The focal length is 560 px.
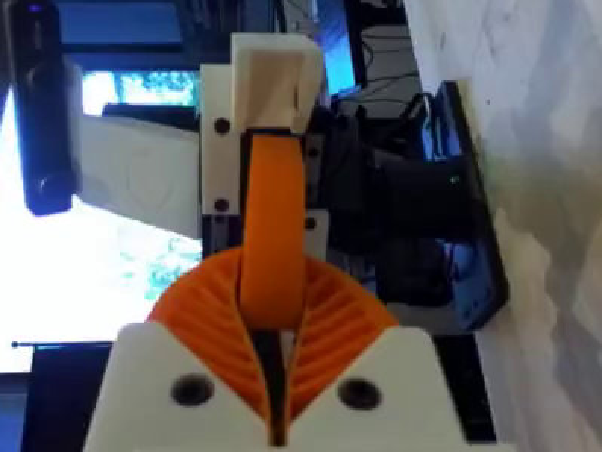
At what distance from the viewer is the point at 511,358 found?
37.5cm

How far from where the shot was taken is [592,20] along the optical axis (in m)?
0.287

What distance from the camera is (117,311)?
7.797 feet

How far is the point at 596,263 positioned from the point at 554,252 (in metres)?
0.040

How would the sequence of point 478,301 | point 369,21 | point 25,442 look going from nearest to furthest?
point 478,301, point 369,21, point 25,442

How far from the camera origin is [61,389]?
178.9 centimetres

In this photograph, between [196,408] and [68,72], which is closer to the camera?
[196,408]

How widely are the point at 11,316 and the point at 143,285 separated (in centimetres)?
57.0

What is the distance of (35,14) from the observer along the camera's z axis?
0.972 ft

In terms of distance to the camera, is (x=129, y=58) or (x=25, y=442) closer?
(x=25, y=442)

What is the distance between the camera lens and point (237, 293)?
0.474 ft

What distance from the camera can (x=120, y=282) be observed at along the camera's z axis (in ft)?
7.990

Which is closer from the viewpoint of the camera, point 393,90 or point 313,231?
point 313,231

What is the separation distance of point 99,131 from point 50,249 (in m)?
2.374

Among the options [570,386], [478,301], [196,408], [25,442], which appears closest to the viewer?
[196,408]

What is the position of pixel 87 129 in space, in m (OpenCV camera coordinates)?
(-0.126, -0.057, 0.318)

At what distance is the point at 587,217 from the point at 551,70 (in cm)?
8.9

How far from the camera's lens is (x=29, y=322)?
229.6 cm

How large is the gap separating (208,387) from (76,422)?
1.875 m

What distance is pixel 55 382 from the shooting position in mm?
1799

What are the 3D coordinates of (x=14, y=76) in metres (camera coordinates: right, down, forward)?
(-0.160, -0.084, 0.300)

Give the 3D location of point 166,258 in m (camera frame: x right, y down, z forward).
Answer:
(-0.624, 0.151, 2.514)

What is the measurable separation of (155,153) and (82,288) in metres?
2.293
